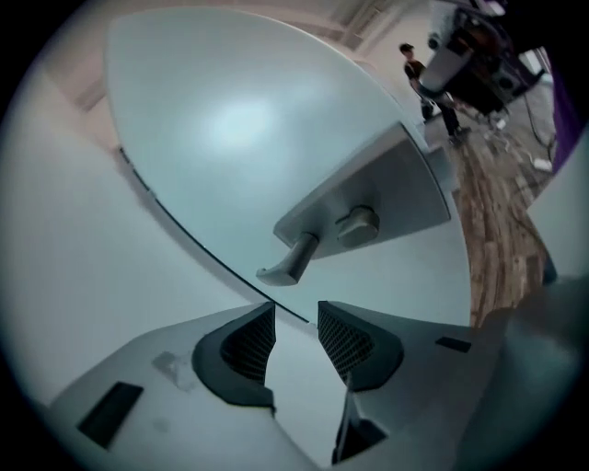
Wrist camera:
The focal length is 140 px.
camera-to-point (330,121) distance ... 11.8 centimetres
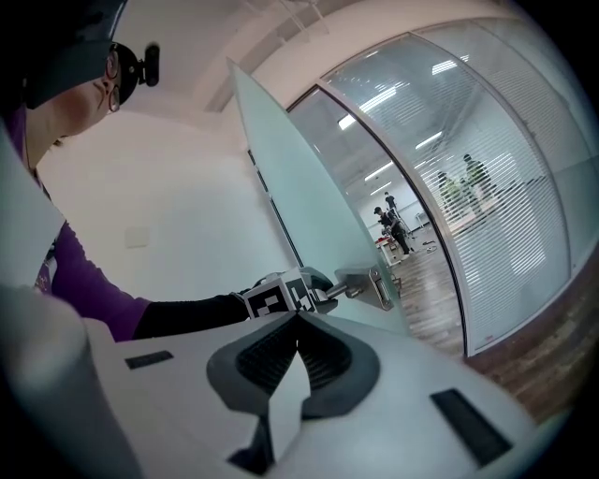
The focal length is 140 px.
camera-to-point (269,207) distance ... 111.1 centimetres
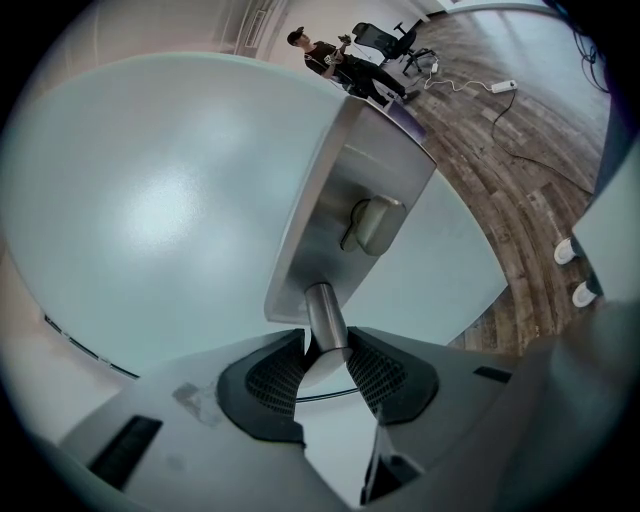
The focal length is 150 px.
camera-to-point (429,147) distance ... 104.3 centimetres
